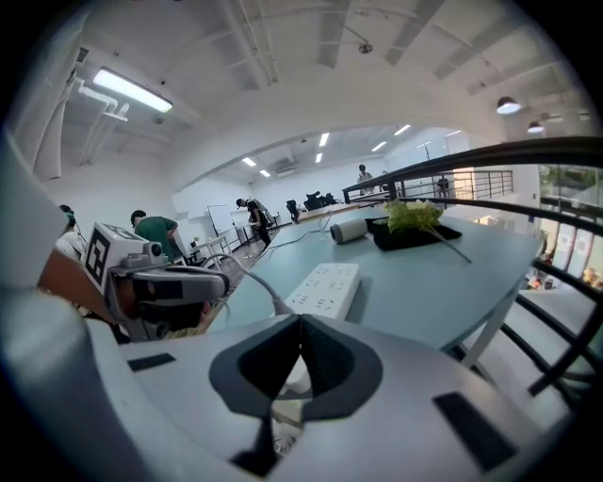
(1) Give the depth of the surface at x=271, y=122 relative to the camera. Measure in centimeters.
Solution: Around 204.5 cm
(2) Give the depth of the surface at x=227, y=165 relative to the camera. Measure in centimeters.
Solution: Around 240.4 cm
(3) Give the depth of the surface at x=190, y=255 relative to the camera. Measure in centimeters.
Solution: Around 266.4 cm
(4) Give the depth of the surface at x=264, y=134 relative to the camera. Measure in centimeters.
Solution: Around 210.7 cm
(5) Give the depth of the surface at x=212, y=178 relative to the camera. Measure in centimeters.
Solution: Around 399.8 cm
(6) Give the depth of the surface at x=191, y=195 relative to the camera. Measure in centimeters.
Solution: Around 303.2 cm
